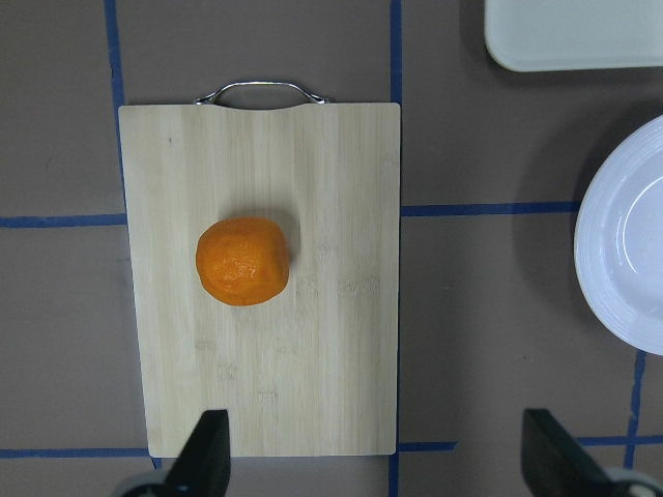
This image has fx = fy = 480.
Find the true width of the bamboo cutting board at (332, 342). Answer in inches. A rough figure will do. Roughly 9 inches.
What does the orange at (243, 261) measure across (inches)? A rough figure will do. Roughly 3 inches.
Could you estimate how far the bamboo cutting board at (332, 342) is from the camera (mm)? Roughly 446 millimetres.
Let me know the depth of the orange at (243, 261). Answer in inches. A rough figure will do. Roughly 14 inches.
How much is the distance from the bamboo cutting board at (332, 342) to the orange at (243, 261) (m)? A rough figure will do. Roughly 0.13 metres.
